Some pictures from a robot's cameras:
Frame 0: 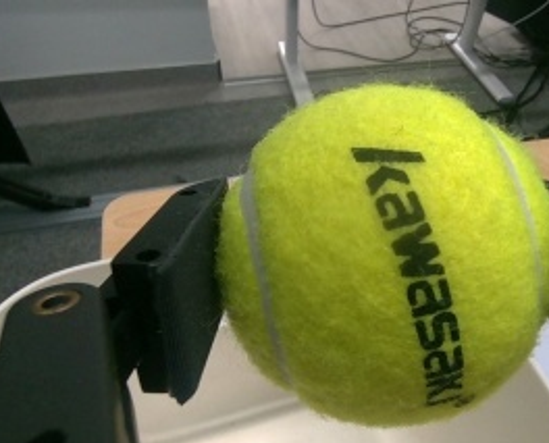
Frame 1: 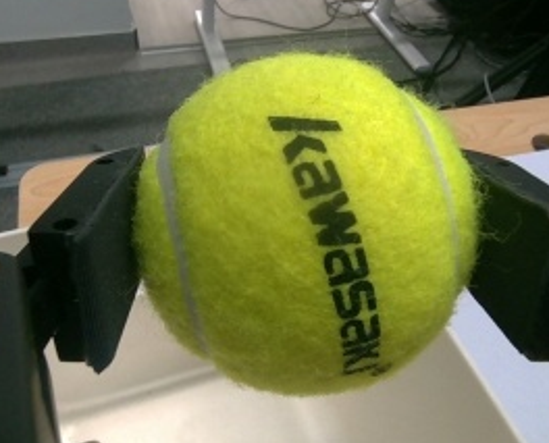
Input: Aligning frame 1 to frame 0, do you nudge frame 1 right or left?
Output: Right
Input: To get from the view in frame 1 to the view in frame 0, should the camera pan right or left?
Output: Left
